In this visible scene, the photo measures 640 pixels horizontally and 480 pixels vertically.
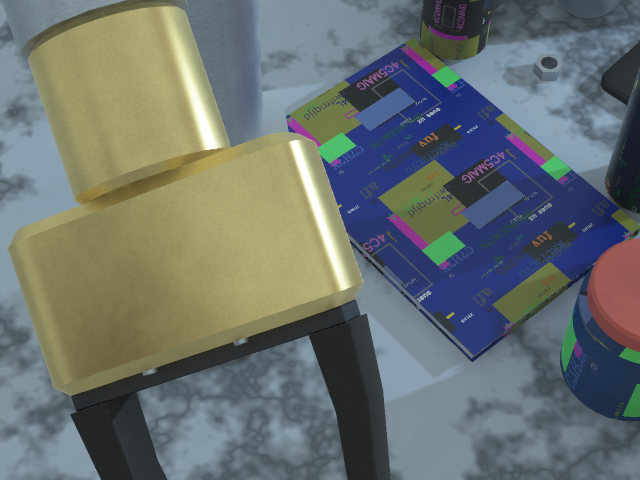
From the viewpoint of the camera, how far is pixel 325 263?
38.3 centimetres

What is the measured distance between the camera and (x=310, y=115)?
0.887m

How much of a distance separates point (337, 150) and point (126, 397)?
1.529 ft

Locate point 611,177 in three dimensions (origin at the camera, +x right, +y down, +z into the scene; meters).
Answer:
(0.204, -0.044, 0.841)

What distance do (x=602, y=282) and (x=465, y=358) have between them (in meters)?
0.119

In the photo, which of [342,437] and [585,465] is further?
[585,465]

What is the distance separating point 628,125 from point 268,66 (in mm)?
284

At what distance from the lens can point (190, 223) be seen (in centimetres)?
38.8

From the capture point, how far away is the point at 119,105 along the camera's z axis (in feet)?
1.270

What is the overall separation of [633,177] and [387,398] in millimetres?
229

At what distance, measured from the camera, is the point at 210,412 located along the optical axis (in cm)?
75.8

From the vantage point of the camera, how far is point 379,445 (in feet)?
1.301

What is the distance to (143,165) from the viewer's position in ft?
1.268

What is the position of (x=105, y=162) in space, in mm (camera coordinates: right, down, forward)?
(-69, -25, 389)

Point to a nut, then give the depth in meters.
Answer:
[546,72], 0.912 meters

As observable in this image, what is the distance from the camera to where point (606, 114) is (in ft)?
2.957

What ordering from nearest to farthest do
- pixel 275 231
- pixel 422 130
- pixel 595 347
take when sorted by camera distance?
1. pixel 275 231
2. pixel 595 347
3. pixel 422 130

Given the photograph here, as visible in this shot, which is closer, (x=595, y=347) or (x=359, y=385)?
(x=359, y=385)
